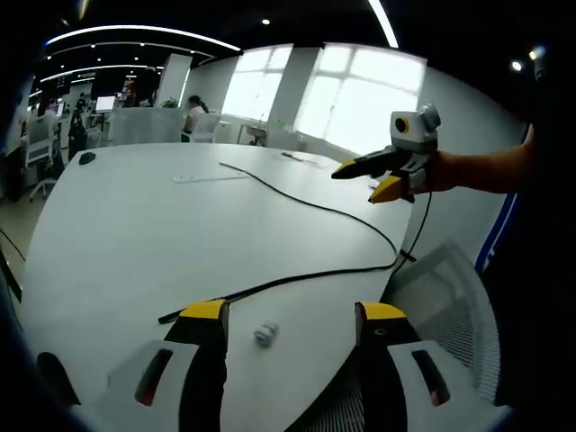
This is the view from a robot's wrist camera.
How far is it from point (238, 201) over to the gland seen at (265, 334), in meters? My estimate is 0.37m.
Does the camera see the gland seen at (265, 334) at a greater distance than point (314, 56)? Reply YES or NO. NO.
What is the direct line distance between point (218, 343) and point (293, 187), in meters? Straight line: 0.72m.
Identify whichever of point (293, 187) and point (218, 343) lies farther from the camera. Point (293, 187), it's more distant.
depth of point (261, 87)
In meters, please. Close to 3.46m.
depth from camera for point (409, 141)
In meters, please. Point (409, 141) sits about 0.24m away.
